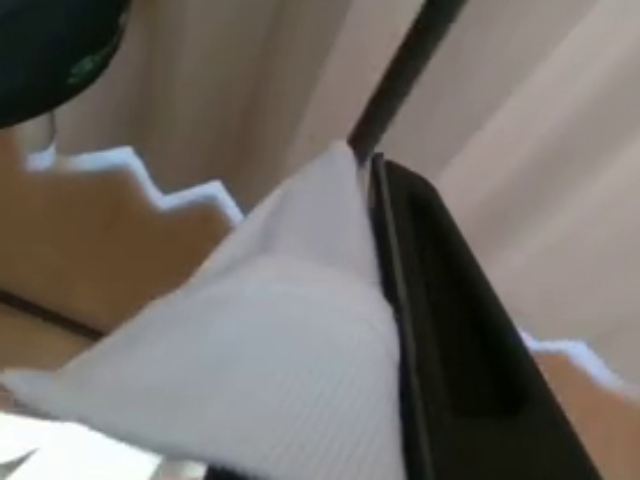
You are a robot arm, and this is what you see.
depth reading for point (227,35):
108 cm
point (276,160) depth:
123 cm
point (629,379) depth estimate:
151 cm
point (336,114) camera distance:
112 cm
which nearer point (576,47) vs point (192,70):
Point (576,47)
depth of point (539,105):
99 cm
